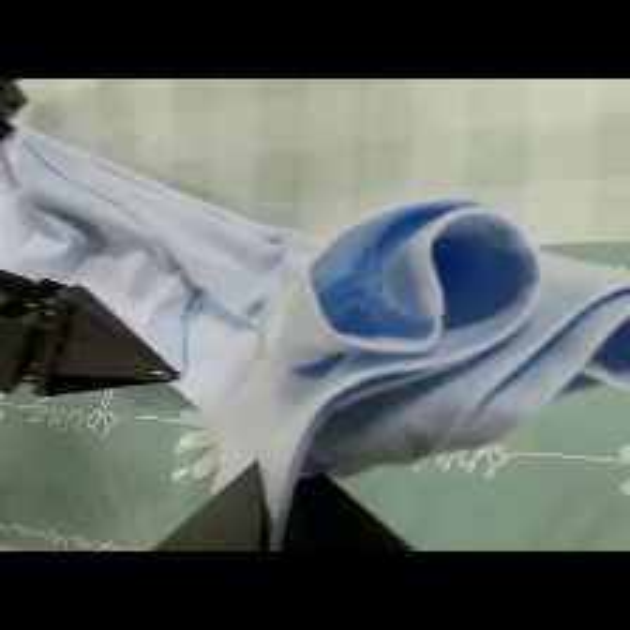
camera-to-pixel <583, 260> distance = 394 mm.
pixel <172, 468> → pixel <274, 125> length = 276 mm.
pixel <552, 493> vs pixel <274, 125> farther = Pixel <274, 125>.
